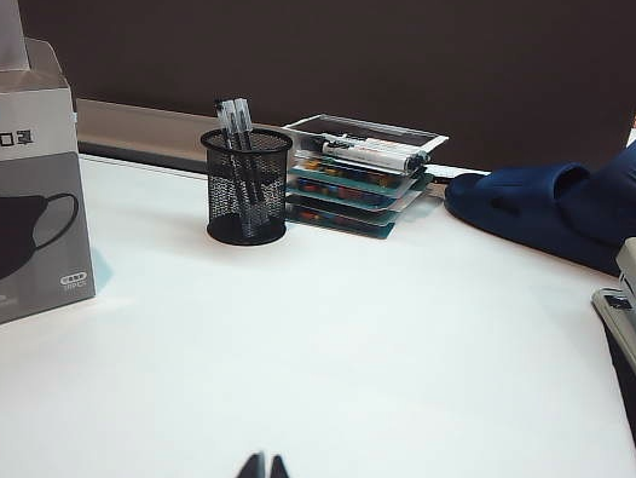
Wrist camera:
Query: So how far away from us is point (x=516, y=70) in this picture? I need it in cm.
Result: around 69.6cm
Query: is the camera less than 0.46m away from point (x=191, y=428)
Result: yes
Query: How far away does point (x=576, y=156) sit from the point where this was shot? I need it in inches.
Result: around 28.1in
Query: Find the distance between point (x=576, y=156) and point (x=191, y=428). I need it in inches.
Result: around 23.8in
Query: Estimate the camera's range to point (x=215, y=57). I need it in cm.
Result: around 81.6cm
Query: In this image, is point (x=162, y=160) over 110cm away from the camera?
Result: no
